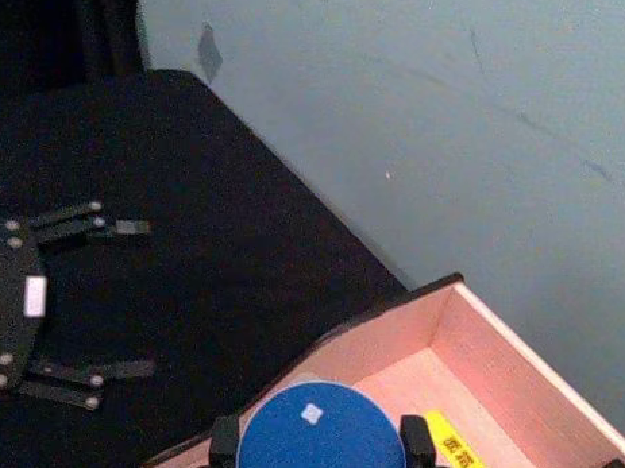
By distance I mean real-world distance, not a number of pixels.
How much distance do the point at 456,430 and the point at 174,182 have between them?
382 millimetres

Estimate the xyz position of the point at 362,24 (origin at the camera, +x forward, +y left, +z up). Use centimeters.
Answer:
(41.2, -3.7, 15.7)

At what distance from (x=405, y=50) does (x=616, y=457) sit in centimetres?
28.3

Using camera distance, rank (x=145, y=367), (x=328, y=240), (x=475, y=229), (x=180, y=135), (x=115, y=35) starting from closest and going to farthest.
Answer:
1. (x=145, y=367)
2. (x=475, y=229)
3. (x=328, y=240)
4. (x=180, y=135)
5. (x=115, y=35)

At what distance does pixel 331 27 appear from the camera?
17.54 inches

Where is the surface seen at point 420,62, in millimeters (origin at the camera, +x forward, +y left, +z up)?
(373, -74, 117)

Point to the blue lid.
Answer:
(313,457)

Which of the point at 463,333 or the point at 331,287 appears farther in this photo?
the point at 331,287

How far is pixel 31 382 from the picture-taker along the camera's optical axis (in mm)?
236

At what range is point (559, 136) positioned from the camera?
301mm

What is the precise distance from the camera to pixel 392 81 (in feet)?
1.323

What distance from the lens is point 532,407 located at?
24.8 cm

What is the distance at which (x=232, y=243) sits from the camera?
0.484m

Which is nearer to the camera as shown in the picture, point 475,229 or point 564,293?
point 564,293

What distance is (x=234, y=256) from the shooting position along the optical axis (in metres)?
0.471

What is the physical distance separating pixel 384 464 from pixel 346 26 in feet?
1.184

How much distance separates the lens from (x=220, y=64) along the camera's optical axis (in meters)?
0.651

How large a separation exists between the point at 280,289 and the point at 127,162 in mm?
239
